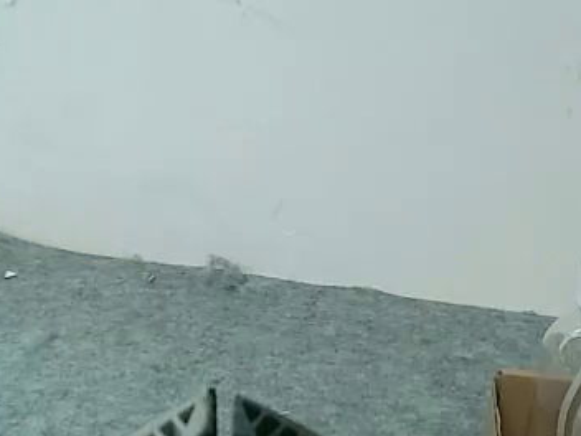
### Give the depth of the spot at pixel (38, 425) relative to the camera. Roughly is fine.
38 centimeters.

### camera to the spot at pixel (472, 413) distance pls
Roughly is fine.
39 centimeters.

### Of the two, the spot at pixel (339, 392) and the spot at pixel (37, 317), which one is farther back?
The spot at pixel (37, 317).

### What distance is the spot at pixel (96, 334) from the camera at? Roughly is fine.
46 centimeters.

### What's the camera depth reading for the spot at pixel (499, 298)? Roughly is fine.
49 centimeters.

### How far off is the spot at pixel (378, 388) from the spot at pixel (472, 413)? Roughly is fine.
5 centimeters.

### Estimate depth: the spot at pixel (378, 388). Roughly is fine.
41 centimeters.

